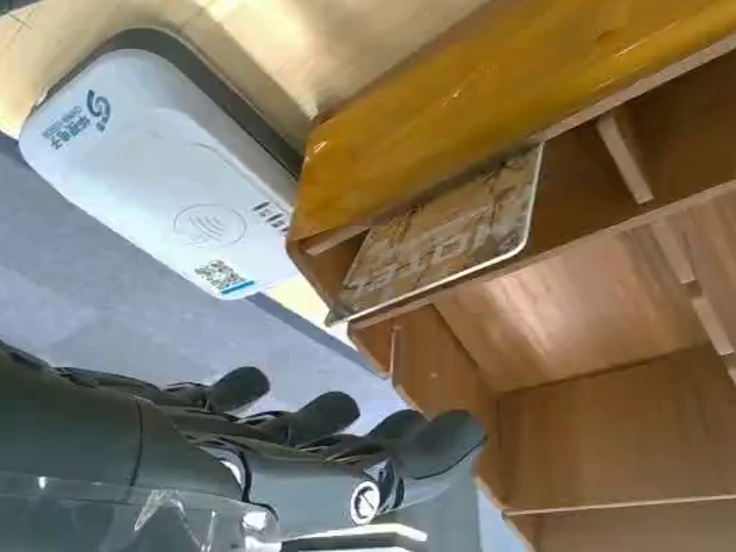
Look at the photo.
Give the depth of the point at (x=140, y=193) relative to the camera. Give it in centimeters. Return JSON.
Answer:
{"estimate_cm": 22.5}
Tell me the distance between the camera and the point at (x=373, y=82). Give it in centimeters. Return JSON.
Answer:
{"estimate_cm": 21.3}
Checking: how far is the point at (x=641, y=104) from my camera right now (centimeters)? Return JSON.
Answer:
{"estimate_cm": 16.0}
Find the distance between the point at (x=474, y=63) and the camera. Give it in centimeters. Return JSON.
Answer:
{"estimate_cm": 17.4}
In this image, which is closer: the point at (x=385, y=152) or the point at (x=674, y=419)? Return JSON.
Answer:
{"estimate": "point at (x=385, y=152)"}
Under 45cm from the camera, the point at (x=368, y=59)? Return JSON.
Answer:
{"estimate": true}
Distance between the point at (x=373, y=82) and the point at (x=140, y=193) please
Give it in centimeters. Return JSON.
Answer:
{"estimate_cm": 9.9}
